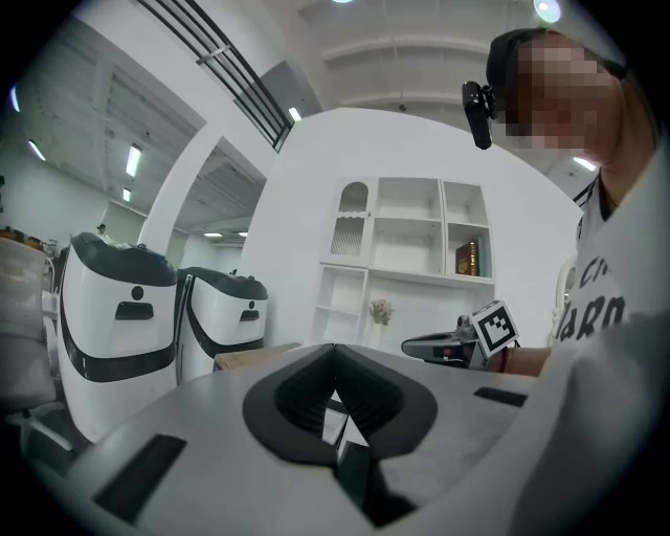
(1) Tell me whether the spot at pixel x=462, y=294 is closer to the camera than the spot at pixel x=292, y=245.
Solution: Yes.
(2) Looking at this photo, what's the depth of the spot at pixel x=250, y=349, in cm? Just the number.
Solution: 93.5
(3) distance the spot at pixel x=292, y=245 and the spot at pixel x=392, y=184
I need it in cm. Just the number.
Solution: 96.3
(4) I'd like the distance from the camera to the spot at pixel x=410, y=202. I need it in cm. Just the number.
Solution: 112.7
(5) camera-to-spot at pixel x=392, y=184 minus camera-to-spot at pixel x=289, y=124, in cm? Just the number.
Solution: -111.1
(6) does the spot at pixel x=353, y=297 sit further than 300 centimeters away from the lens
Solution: No.
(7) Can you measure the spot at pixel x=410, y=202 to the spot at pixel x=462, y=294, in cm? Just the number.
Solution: 77.5
